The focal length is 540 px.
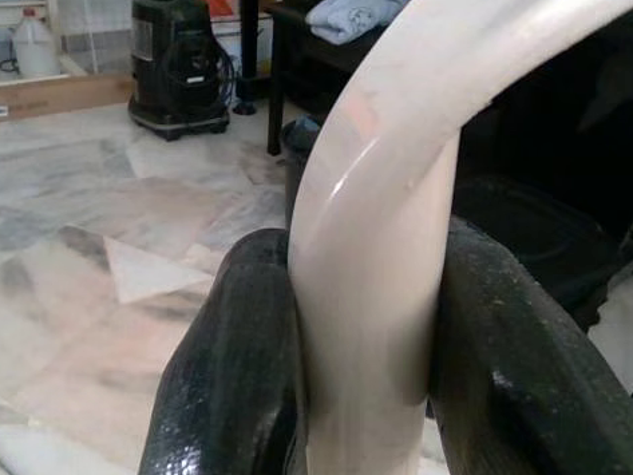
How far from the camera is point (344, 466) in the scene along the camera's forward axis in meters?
0.088

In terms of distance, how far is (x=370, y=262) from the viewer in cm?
6.5

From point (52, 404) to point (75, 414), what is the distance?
0.152 feet

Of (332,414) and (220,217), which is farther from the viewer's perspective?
(220,217)

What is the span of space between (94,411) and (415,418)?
0.936 meters

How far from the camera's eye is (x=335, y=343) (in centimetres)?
7.2

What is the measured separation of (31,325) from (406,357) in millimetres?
1127

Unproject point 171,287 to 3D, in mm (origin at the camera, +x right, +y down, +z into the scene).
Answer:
(-316, 107, 1170)

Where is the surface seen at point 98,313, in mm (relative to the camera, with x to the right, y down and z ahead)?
(-444, 154, 1079)

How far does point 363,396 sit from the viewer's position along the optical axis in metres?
0.077

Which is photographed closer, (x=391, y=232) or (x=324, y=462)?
(x=391, y=232)

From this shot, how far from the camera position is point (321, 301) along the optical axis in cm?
6.9

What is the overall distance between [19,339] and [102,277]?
0.726ft

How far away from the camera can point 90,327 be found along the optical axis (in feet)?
3.429

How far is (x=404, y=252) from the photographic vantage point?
0.065 m

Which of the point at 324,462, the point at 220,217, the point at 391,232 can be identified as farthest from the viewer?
the point at 220,217

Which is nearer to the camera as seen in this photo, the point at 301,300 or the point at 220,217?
the point at 301,300

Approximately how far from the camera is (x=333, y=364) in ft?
0.243

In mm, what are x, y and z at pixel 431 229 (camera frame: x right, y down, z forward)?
(14, -1, 66)

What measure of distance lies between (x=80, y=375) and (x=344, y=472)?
98.4cm

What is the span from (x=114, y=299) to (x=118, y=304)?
0.061 feet

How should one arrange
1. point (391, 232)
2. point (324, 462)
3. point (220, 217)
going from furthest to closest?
point (220, 217) → point (324, 462) → point (391, 232)

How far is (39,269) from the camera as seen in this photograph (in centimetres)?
117.1
